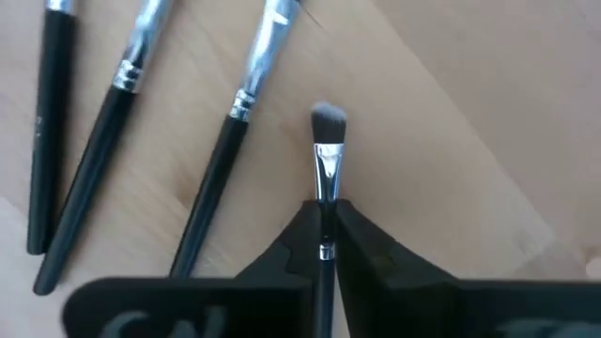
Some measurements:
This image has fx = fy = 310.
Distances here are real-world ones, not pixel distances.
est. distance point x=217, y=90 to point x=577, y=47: 10.6 centimetres
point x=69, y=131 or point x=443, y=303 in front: point x=443, y=303
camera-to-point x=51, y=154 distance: 9.8 centimetres
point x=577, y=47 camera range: 8.8 centimetres
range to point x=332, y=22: 8.7 centimetres
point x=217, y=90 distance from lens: 9.3 centimetres
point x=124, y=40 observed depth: 9.2 centimetres
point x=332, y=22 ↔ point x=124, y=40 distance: 6.3 centimetres
